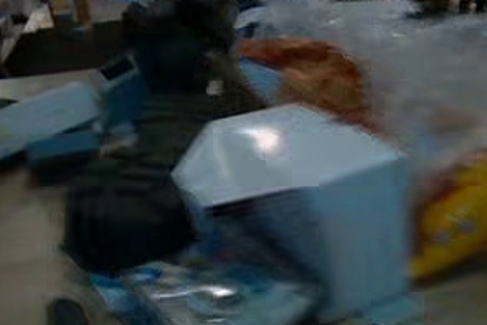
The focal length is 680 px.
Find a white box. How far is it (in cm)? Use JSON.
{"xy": [302, 192], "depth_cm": 25.1}
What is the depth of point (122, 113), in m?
0.515
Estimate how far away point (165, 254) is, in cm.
31.4
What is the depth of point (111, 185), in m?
0.334
